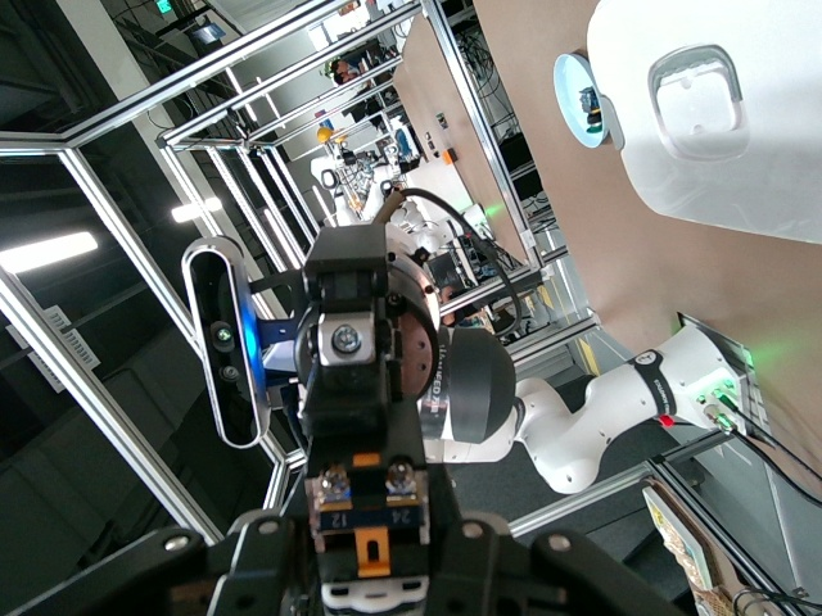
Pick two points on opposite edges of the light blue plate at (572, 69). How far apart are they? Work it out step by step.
True size ≈ 18.5 cm
Opposite edges: (563, 54), (595, 146)
Size in the image = √((595 - 563)² + (146 - 54)²) = 97 px
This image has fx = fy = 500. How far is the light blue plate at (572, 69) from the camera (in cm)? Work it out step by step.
Distance from the camera = focal length × true size / size in the image = 500 × 18.5 / 97 = 95.4 cm
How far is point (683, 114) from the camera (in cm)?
44.4
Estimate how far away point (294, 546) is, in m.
0.114
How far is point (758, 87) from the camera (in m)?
0.350
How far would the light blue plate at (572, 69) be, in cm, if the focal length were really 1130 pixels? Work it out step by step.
Distance from the camera = focal length × true size / size in the image = 1130 × 18.5 / 97 = 215.5 cm
